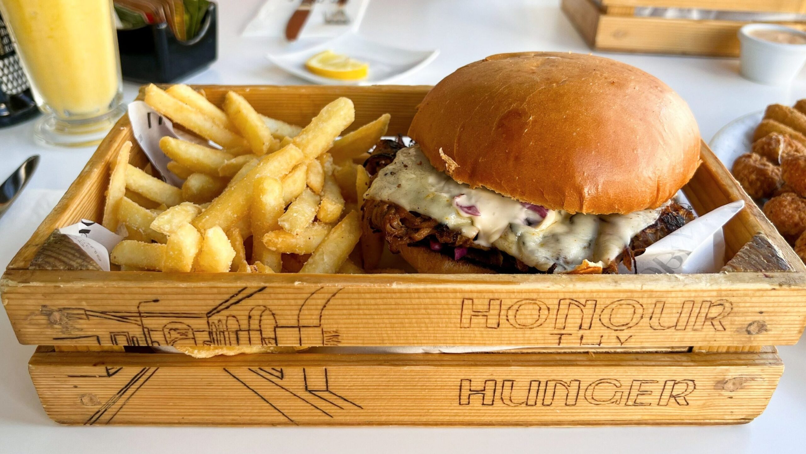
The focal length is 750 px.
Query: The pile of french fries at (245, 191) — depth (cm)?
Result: Close to 28.6cm.
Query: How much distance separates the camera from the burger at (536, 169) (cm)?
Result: 26.4cm from the camera.
